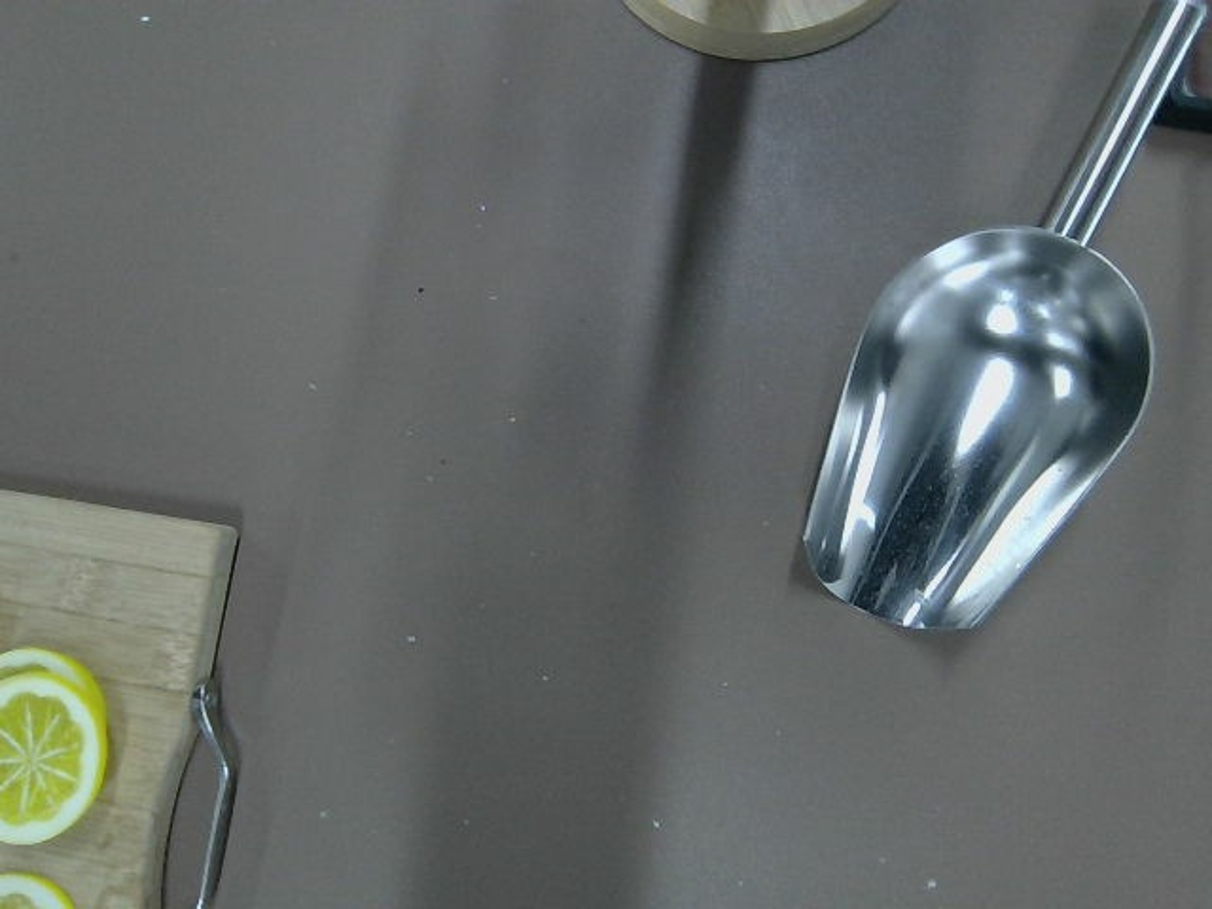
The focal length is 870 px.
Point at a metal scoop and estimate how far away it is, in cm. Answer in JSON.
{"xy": [985, 436], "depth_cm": 31.4}
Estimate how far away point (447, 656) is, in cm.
34.8
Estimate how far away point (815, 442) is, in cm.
34.7
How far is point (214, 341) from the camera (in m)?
0.371
